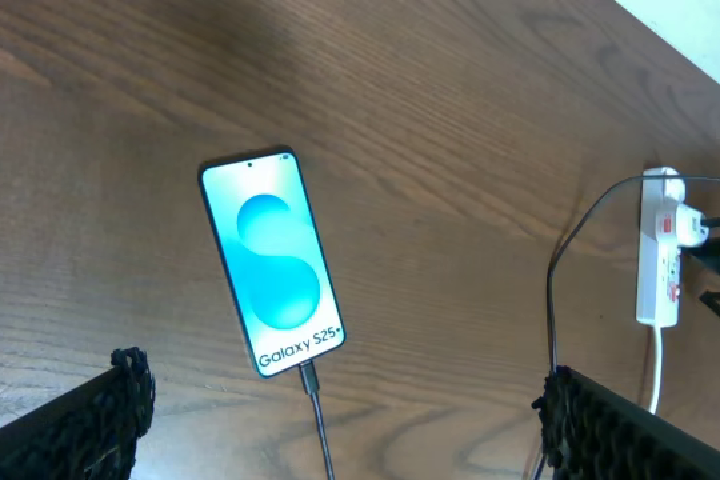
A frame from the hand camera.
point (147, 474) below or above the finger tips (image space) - Below
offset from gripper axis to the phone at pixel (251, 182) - Left by 6.9 cm, then down by 2.7 cm
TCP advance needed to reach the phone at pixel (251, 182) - 22.7 cm
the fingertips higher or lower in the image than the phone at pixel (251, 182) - Lower
